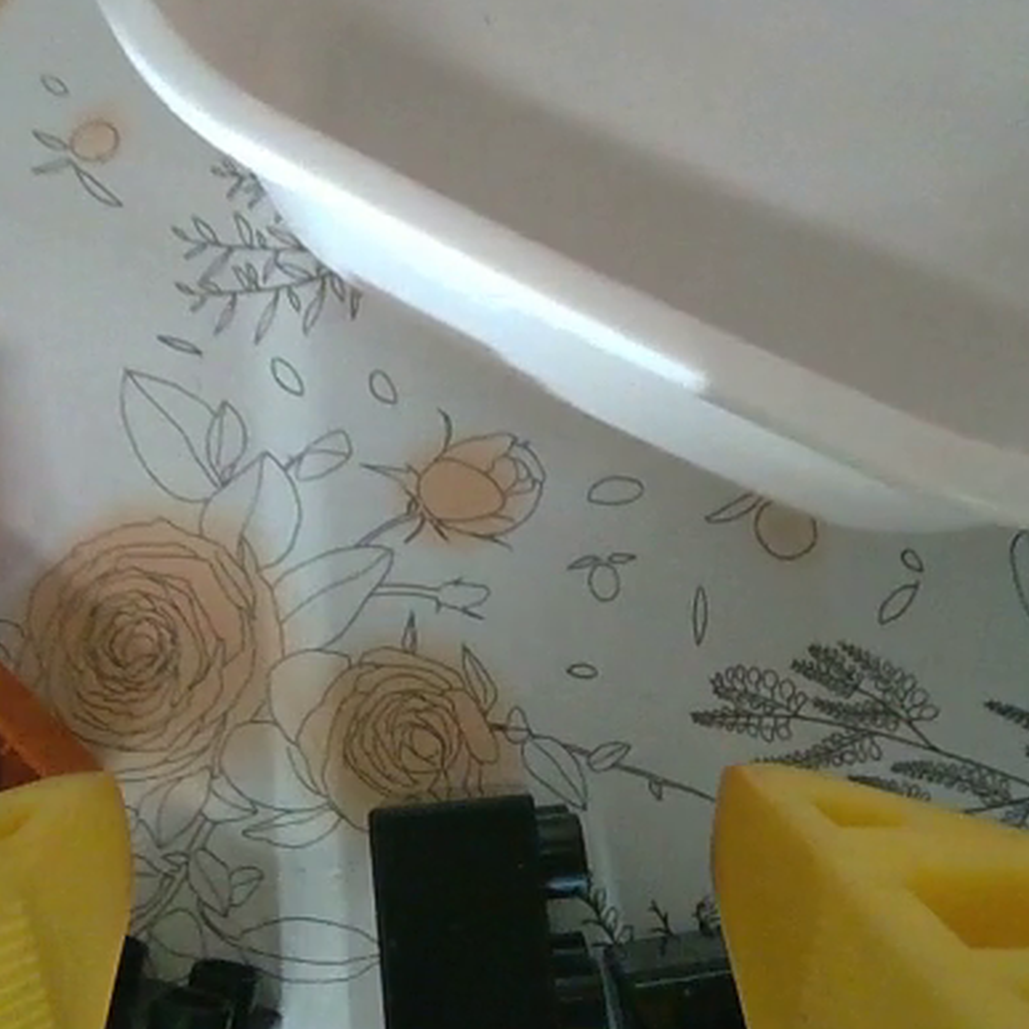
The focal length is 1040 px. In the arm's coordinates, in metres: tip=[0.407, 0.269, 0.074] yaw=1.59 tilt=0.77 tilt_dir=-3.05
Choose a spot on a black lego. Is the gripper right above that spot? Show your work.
Black lego: pixel (477, 931)
Where the gripper would land: (436, 810)
Error right in the image ~ 0.005 m
Error up in the image ~ -0.012 m
Image right, in the arm's axes = (cos(yaw), sin(yaw)) = (cos(1.59), sin(1.59)) = (-0.019, 1.000)
Image up, in the arm's axes = (-sin(yaw), cos(yaw)) = (-1.000, -0.019)
Move = error right * image right + error up * image up = 0.005 * (-0.019, 1.000) + (-0.012) * (-1.000, -0.019) = (0.012, 0.005) m
Target = tip + move = (0.407, 0.269) + (0.012, 0.005) = (0.419, 0.274) m
Length of the move = sqrt(0.012**2 + 0.005**2) = 0.013 m
Lined up (within 0.02 m)? 0.013 < 0.02, so yes
